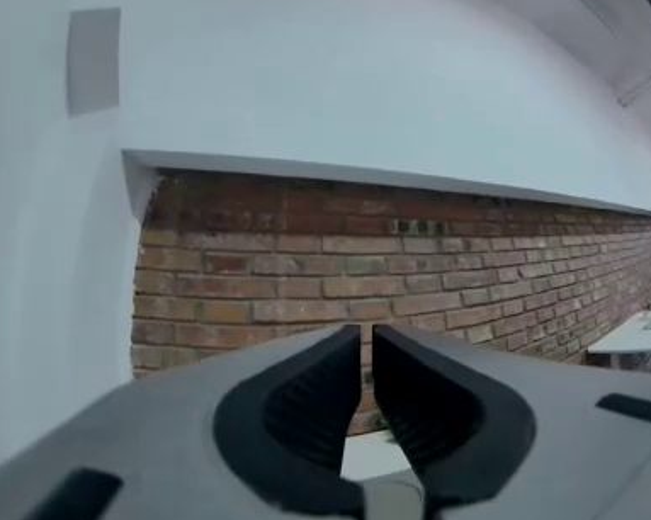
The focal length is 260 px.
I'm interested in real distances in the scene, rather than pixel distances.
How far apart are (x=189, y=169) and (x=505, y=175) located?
0.96m

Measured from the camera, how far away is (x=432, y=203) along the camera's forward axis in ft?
2.52

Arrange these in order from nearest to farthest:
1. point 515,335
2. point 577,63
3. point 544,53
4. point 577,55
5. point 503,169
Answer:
point 503,169
point 515,335
point 544,53
point 577,63
point 577,55

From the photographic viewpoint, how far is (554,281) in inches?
32.82

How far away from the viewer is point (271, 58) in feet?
1.84

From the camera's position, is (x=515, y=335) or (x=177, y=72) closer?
(x=177, y=72)

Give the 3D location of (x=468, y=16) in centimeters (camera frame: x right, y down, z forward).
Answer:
(73.0, -126.6, 82.5)

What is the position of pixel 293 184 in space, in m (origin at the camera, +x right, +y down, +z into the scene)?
(-0.094, -0.208, 0.695)

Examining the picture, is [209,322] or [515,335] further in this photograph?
[515,335]

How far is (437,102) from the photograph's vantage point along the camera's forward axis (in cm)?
65.4

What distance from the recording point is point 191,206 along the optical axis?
0.64 m

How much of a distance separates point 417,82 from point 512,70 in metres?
0.70

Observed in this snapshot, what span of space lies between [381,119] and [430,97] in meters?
0.23

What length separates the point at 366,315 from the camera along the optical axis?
2.242 ft

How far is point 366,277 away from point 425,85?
0.64 m

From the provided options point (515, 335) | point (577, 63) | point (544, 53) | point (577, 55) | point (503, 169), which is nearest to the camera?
point (503, 169)

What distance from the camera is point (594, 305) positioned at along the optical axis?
2.855 feet

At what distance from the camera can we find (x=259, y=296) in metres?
0.64

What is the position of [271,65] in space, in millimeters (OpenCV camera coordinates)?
(-164, -509, 559)

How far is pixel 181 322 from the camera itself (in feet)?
1.96

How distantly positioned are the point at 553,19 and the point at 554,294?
2.32 metres

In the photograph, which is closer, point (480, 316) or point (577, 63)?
point (480, 316)

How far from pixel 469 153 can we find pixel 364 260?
0.46 meters
